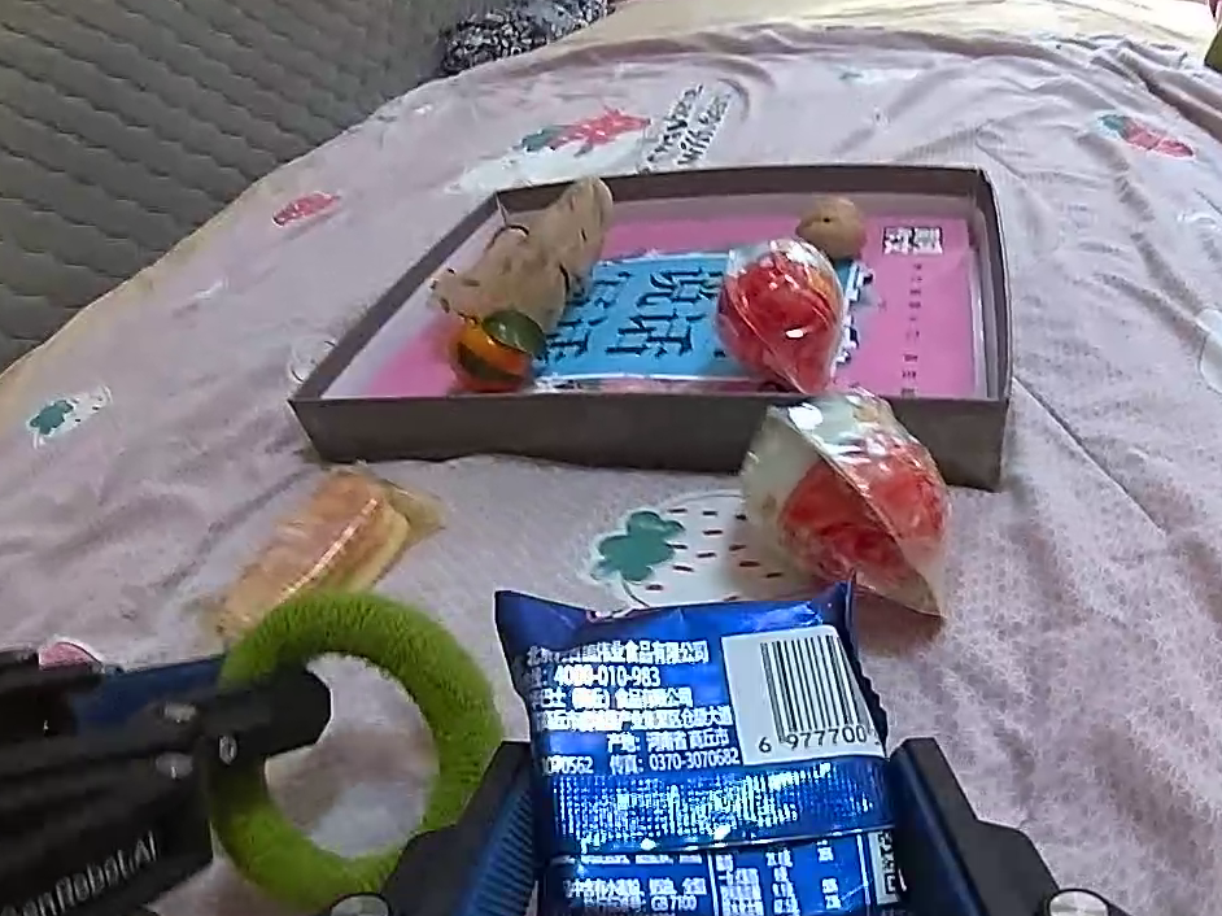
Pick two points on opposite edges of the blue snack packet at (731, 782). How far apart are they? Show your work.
True span: about 4.9 cm
Opposite edges: (536, 807), (885, 764)
Apparent span = sqrt((885 - 536)^2 + (807 - 764)^2) = 352 px
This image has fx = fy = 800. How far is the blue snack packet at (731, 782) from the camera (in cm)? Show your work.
Depth = focal length * true span / apparent span = 800 * 4.9 / 352 = 11.1 cm
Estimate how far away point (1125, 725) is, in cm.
18.0
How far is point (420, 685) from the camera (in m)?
0.166
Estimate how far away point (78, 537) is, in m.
0.307
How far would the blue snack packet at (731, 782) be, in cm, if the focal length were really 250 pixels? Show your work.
Depth = focal length * true span / apparent span = 250 * 4.9 / 352 = 3.5 cm
